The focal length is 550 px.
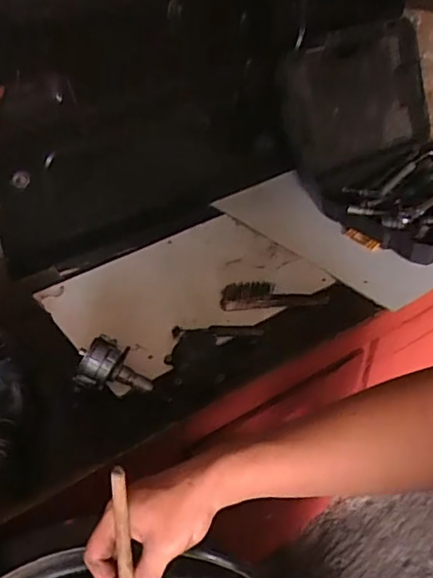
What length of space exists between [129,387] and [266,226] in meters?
0.59

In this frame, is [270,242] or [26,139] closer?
[26,139]

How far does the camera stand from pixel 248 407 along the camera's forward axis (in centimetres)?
96.3

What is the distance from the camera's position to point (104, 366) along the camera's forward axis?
0.86m

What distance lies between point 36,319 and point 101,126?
0.40 metres

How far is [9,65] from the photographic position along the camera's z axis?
37.62 inches

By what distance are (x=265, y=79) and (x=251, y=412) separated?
2.461 ft

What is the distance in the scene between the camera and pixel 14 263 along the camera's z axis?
112.4cm

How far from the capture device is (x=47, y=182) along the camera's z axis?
120.5cm

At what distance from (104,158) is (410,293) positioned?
0.69 m

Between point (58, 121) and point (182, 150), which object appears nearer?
point (58, 121)

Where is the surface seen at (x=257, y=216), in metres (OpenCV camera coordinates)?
(0.097, -0.175, 1.347)

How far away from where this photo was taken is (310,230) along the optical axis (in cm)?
129.6

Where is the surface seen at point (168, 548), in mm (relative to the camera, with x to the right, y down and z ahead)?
(-37, 202, 417)

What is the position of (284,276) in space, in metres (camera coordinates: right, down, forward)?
(0.138, -0.025, 1.139)

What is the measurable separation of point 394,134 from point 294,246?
472 mm

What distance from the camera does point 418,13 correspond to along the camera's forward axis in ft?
4.57

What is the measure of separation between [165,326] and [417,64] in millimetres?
947

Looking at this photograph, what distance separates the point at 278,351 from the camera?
3.265 feet

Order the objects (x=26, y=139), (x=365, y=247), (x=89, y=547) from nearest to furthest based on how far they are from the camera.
(x=89, y=547) → (x=26, y=139) → (x=365, y=247)

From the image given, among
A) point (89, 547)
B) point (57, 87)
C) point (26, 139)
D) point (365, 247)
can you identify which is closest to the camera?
point (89, 547)

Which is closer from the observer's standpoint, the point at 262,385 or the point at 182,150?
the point at 262,385

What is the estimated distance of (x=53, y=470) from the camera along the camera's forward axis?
0.77 meters
